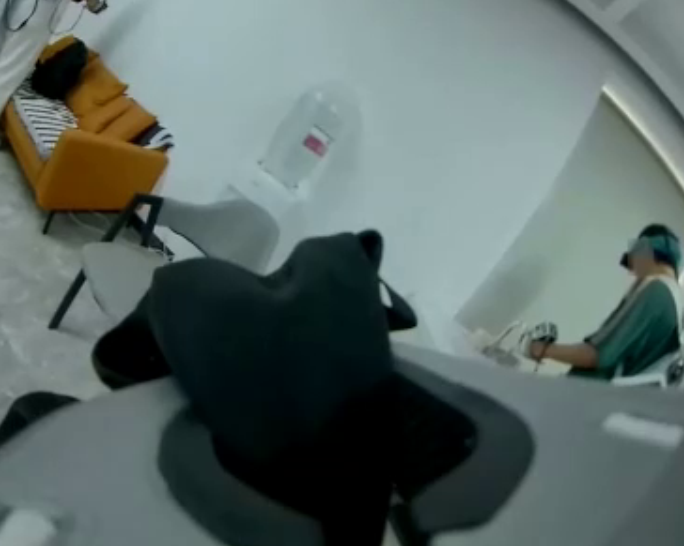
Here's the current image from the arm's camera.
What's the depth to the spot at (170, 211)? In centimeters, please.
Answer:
88.8 cm
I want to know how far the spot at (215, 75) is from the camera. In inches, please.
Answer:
49.5 in
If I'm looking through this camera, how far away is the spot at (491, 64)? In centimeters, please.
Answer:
117.4 cm
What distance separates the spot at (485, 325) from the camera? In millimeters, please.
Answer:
1515 mm
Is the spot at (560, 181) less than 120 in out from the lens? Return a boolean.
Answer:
true
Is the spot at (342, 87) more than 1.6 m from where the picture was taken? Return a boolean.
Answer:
false
